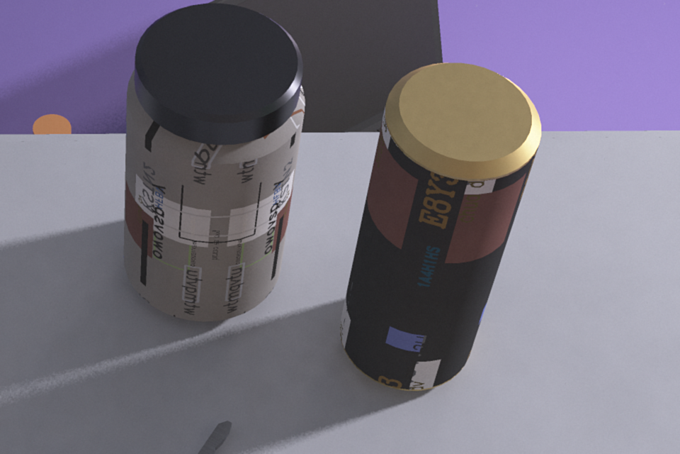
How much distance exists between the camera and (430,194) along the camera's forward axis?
50.5 centimetres

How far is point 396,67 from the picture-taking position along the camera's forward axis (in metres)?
1.46

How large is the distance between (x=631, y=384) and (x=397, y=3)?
0.87 m

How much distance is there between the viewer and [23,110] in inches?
56.96

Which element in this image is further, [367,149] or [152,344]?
[367,149]

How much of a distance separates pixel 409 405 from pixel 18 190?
187 mm

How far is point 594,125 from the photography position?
5.008 feet

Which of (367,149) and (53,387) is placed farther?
(367,149)

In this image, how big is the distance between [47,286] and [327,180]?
13.0 centimetres

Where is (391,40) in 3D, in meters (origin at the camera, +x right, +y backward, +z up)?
(0.049, -1.445, 0.176)

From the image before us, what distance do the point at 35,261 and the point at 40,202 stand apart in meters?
0.03

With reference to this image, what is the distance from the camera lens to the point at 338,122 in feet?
4.73

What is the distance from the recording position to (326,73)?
141.0 cm

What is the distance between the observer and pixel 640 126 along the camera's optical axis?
1.53m

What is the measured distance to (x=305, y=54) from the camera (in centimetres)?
138.4

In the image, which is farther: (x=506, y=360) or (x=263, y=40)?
(x=506, y=360)

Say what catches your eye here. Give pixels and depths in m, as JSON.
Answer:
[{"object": "can", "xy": [435, 221], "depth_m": 0.514}]

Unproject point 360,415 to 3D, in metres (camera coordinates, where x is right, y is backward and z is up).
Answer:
(0.008, -0.588, -0.072)
